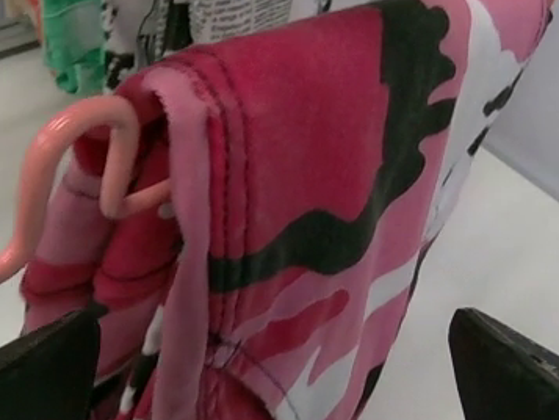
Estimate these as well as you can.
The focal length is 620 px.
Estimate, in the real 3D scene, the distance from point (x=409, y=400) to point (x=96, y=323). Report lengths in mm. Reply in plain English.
They're about 362 millimetres apart.
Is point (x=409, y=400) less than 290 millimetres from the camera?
no
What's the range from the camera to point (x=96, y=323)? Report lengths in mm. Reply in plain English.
Point (x=96, y=323) sits about 146 millimetres away.
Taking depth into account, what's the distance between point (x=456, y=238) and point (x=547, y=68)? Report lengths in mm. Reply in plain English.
Around 204 millimetres.
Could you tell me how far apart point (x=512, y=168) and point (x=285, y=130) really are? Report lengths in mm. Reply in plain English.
603 millimetres
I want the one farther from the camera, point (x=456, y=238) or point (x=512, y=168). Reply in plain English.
Point (x=512, y=168) is further.
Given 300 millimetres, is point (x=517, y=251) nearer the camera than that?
no
